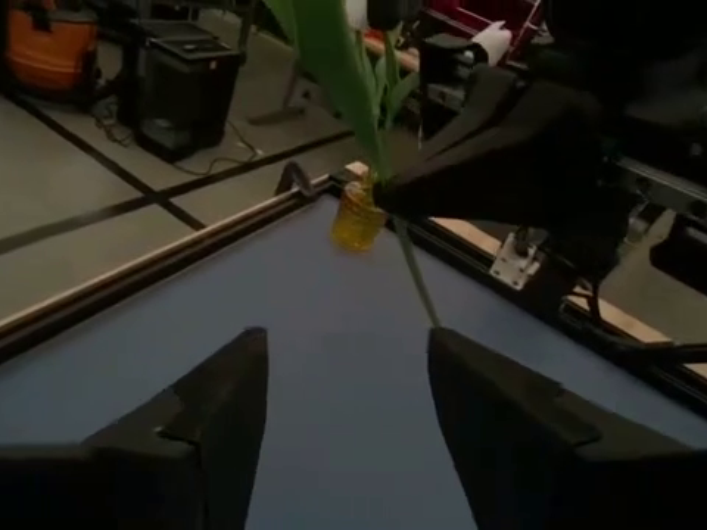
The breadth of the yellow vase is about 2.7 inches.
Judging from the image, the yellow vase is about 3.8 inches long.
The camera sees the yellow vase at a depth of 25.5 inches.
